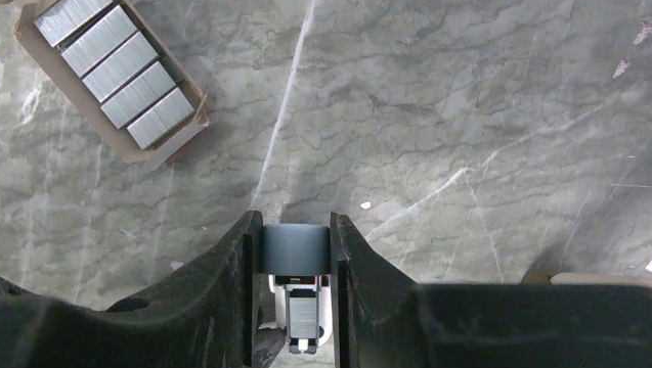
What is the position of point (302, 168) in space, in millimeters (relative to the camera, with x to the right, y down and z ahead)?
(-11, -7, 200)

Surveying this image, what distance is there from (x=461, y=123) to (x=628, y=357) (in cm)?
16.7

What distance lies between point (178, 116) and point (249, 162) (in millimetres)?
36

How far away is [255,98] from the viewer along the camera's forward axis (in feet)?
0.62

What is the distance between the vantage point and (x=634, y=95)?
18.2 centimetres

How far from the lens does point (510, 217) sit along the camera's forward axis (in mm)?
203

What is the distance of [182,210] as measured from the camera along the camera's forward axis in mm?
210

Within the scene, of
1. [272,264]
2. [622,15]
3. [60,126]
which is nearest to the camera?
[272,264]

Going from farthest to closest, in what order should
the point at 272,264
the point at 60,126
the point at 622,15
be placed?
the point at 60,126, the point at 622,15, the point at 272,264

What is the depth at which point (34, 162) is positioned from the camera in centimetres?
20.5

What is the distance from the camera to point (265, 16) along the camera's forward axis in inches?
7.03

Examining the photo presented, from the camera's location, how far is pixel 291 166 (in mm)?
200

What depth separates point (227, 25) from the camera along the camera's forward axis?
0.18 m

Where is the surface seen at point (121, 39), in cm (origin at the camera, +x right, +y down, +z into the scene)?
(-8.4, -5.9, 17.7)

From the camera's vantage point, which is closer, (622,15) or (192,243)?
(622,15)

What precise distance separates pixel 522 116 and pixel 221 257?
0.467 feet

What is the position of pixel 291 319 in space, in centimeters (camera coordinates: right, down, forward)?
(-1.6, 6.1, 20.1)

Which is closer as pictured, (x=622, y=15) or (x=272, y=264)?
(x=272, y=264)

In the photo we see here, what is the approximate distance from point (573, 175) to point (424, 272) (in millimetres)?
79

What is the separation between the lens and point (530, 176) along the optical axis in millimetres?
196

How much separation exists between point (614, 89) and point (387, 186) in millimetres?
101

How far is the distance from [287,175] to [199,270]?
0.352ft
